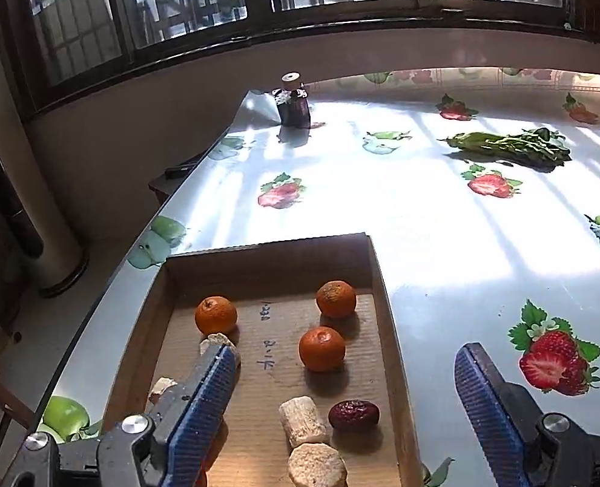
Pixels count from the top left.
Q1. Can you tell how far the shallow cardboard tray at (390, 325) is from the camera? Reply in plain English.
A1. The shallow cardboard tray at (390, 325) sits 0.247 metres from the camera.

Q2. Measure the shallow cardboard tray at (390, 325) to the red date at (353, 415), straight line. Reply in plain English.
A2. The direct distance between the shallow cardboard tray at (390, 325) and the red date at (353, 415) works out to 0.068 metres.

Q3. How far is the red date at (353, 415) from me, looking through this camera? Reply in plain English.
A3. The camera is separated from the red date at (353, 415) by 0.212 metres.

